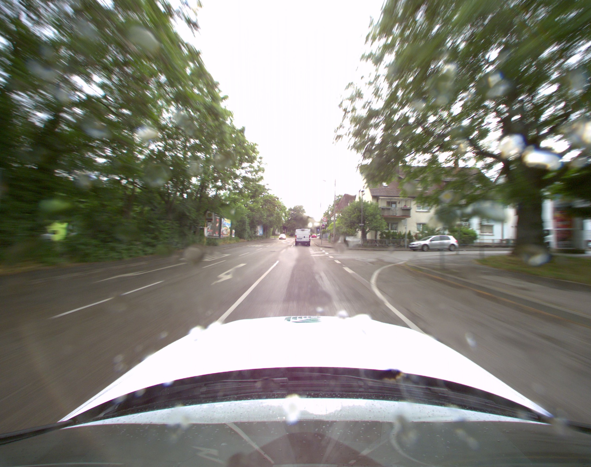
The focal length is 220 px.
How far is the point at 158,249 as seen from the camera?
13886mm

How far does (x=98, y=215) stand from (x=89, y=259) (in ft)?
7.22

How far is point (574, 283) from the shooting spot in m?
6.35

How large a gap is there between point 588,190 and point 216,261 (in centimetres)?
1828

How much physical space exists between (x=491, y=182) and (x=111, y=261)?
18050mm

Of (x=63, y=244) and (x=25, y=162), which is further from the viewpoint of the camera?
(x=63, y=244)

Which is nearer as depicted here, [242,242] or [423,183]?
[423,183]

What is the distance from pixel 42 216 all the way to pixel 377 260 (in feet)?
49.3

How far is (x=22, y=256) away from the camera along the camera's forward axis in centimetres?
767

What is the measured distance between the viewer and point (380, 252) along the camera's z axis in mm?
20522

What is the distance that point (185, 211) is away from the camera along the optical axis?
16.0m

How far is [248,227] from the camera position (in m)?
37.1

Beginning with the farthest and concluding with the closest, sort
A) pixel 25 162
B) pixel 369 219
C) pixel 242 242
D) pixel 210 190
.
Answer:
pixel 242 242
pixel 369 219
pixel 210 190
pixel 25 162

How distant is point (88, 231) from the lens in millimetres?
10873

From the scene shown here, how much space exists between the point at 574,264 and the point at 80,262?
764 inches

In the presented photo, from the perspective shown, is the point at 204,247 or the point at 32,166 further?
the point at 204,247

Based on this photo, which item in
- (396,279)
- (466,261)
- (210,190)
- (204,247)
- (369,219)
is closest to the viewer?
(396,279)

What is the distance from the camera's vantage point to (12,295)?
18.2ft

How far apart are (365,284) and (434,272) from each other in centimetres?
330

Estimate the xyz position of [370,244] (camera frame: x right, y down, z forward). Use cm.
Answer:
(886, 156, 2770)

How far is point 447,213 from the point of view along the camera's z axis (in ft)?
32.5

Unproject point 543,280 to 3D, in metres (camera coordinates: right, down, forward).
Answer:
(7.54, 1.46, 6.83)

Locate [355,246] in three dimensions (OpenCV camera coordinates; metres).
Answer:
(6.31, 1.63, 24.90)
